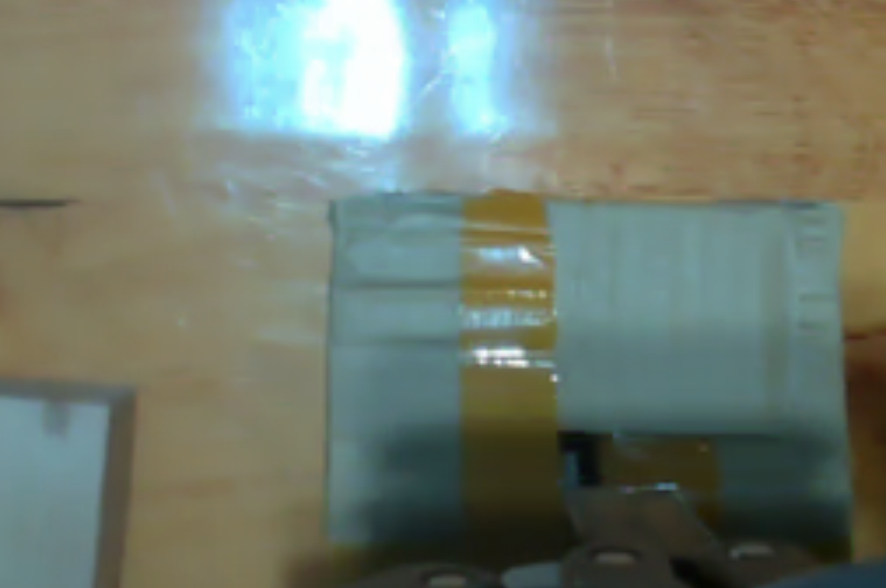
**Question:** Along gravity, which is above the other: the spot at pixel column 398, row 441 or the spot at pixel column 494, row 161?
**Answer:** It's the spot at pixel column 398, row 441.

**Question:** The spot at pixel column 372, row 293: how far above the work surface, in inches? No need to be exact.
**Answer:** Its height is 4 inches.

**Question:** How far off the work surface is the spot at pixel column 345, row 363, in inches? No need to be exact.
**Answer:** Its height is 4 inches.

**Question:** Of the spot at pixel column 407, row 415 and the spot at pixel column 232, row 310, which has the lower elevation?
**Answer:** It's the spot at pixel column 232, row 310.

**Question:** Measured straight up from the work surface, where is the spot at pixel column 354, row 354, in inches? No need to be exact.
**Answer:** Its height is 4 inches.

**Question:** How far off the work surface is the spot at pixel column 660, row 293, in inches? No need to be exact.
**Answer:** Its height is 4 inches.

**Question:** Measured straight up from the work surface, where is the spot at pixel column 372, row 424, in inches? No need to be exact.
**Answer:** It's 4 inches up.

